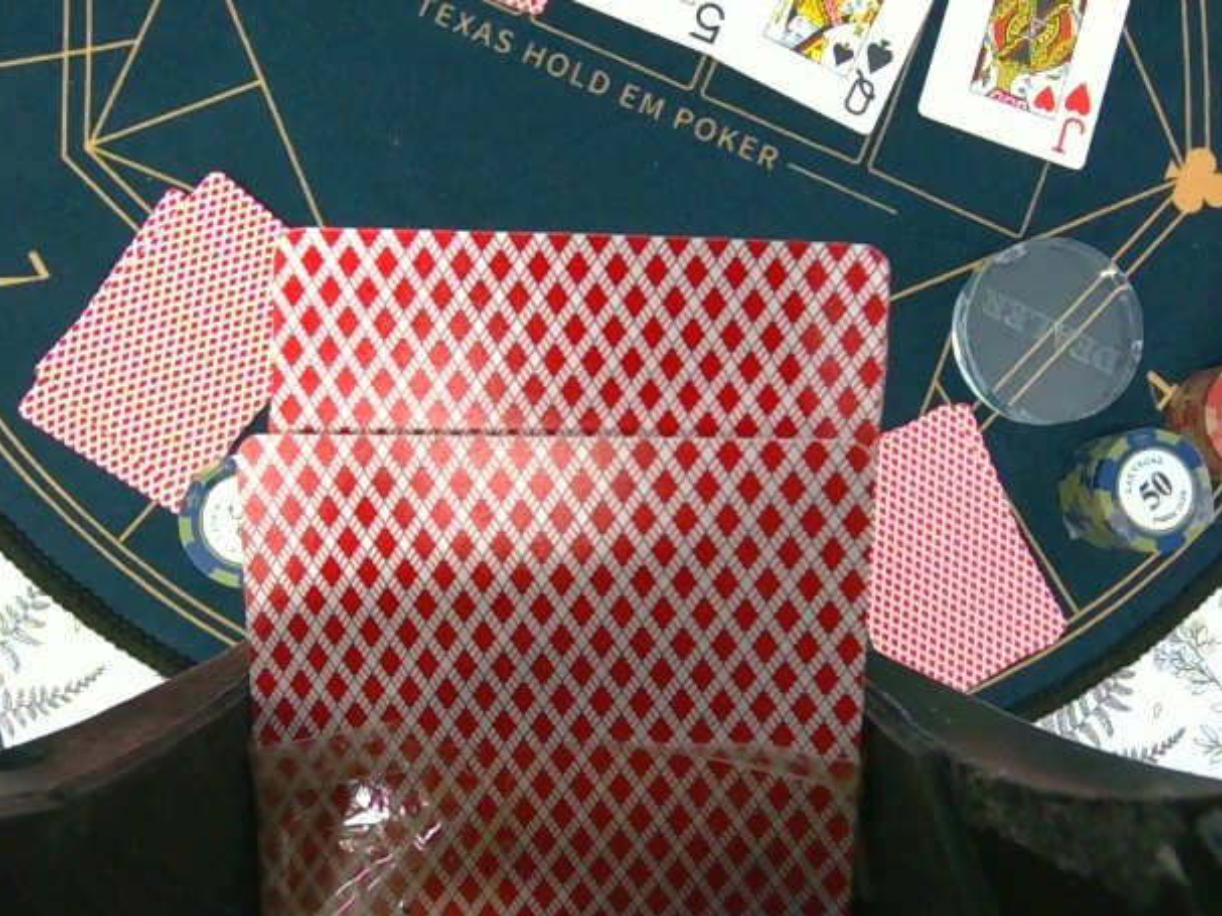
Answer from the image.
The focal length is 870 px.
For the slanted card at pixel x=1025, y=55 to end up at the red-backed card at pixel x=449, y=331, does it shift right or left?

Left.

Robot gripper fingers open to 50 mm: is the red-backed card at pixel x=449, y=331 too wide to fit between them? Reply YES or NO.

NO.

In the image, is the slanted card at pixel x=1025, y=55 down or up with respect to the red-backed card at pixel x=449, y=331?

Up.

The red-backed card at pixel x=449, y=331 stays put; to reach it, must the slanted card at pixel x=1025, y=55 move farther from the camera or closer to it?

Closer.

